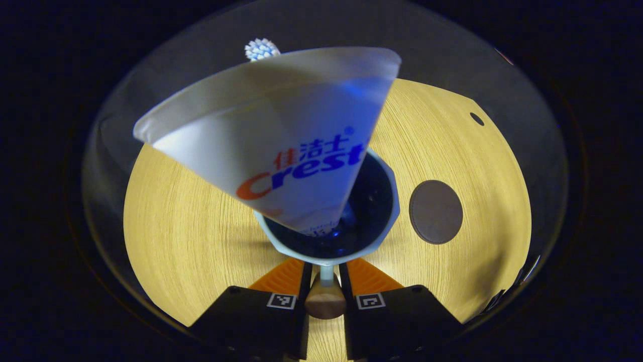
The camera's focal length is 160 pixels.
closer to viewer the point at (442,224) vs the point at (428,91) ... point at (442,224)
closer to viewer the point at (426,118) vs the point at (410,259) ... point at (410,259)
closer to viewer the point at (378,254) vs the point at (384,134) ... point at (378,254)
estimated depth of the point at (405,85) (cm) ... 31.6
